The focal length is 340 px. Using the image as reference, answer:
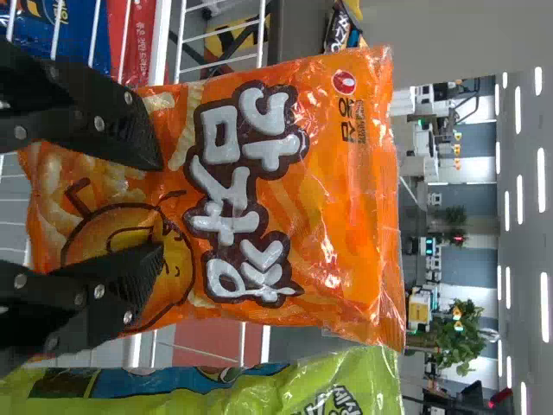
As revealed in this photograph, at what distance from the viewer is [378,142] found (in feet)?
0.584

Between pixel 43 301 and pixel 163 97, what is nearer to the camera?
pixel 43 301

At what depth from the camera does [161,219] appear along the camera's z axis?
0.174m

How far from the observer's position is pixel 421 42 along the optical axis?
1.533m

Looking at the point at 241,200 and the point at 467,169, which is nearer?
the point at 241,200

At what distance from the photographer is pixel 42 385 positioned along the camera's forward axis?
0.187 m

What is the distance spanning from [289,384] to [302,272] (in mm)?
60

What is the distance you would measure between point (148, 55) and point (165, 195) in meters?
0.170

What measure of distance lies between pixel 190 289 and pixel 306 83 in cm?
12.1

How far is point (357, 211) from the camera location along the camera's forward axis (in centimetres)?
16.9

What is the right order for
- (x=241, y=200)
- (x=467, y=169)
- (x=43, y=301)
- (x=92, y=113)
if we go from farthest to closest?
1. (x=467, y=169)
2. (x=241, y=200)
3. (x=92, y=113)
4. (x=43, y=301)

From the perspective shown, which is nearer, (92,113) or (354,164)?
(92,113)

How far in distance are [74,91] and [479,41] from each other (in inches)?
70.86

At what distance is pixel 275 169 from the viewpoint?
166mm

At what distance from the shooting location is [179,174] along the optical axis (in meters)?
0.175

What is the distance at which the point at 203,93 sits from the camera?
0.582ft

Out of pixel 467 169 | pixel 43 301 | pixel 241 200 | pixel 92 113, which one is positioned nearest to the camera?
pixel 43 301

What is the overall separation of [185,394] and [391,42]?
1.714 metres

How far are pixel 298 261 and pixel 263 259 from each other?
0.018 meters

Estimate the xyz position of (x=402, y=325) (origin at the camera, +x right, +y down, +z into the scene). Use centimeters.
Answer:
(6.5, 6.4, 18.0)

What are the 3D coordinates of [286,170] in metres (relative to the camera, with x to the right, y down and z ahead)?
(0.003, -0.017, 0.165)

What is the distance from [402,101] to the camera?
2159 millimetres

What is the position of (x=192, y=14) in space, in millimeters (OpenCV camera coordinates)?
(-436, -950, 1673)
